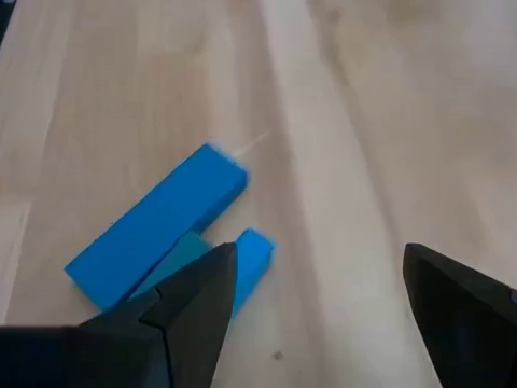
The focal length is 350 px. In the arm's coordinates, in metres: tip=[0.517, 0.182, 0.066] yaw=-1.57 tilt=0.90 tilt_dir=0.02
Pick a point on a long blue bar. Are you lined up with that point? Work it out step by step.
Long blue bar: at (157, 231)
Spot straight below the gripper: (314, 305)
Gap right in the image: about -0.072 m
Gap up in the image: about 0.030 m
Image right, in the arm's axes = (cos(yaw), sin(yaw)) = (cos(-1.57), sin(-1.57)) = (0.001, -1.000)
Image up, in the arm's axes = (-sin(yaw), cos(yaw)) = (1.000, 0.001)
Move = gap right * image right + gap up * image up = -0.072 * (0.001, -1.000) + 0.030 * (1.000, 0.001) = (0.030, 0.072) m
Target = tip + move = (0.517, 0.182) + (0.030, 0.072) = (0.547, 0.254) m
Distance to move = sqrt(0.030^2 + 0.072^2) = 0.078 m
Lined up (within 0.02 m)? 0.078 >= 0.02, so no
